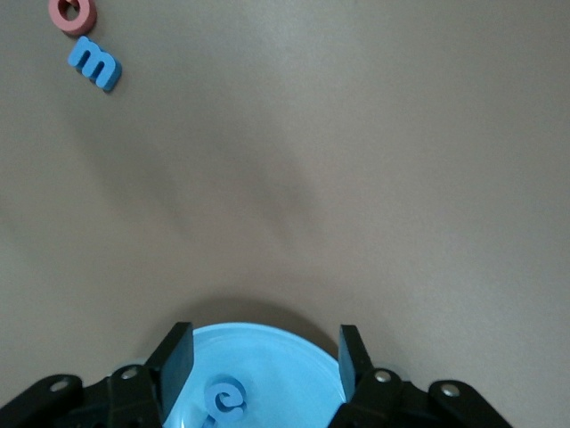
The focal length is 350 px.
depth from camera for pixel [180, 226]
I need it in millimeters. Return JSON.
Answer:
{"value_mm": 265}
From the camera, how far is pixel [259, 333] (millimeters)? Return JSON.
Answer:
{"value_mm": 248}
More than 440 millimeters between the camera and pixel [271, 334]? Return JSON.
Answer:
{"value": false}
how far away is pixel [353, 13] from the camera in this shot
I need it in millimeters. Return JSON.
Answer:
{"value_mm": 236}
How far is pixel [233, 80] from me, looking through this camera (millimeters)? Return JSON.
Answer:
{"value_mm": 250}
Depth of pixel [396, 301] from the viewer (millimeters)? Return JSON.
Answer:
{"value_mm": 251}
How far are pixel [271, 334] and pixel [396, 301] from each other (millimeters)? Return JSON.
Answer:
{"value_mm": 94}
